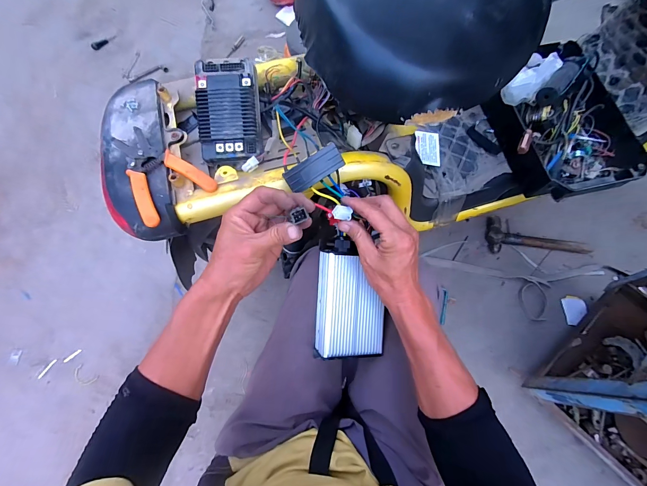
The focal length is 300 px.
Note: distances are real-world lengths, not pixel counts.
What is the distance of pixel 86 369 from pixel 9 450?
0.916 feet

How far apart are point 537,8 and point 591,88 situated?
1.233 feet

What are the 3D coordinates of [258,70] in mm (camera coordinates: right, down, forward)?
(-107, -283, 496)

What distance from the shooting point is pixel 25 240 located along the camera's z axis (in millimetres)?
1012

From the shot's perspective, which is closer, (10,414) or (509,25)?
(509,25)

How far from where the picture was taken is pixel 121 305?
3.086 feet

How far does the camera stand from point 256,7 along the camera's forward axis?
1.37 m

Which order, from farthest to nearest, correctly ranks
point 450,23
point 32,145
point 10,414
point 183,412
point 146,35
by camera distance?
point 146,35
point 32,145
point 10,414
point 183,412
point 450,23

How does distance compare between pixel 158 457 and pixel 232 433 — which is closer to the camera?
pixel 158 457

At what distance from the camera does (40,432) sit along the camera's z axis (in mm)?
856

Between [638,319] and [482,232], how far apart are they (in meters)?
0.41

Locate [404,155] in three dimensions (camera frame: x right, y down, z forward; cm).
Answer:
(12.8, -13.7, 47.4)

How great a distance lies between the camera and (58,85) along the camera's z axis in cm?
121.2

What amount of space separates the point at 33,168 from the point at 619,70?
176.6 centimetres

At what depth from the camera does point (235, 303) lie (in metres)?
0.37

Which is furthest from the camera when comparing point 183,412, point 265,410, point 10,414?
point 10,414

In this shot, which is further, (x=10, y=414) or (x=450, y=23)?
(x=10, y=414)

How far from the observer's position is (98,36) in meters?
1.35

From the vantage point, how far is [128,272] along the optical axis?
0.97 m

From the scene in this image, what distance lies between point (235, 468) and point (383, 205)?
43.4 centimetres

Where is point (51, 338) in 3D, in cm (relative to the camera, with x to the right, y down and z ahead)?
(-83.9, 29.4, 93.0)

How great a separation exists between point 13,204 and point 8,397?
64.9 centimetres

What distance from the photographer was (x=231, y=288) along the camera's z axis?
34.5cm
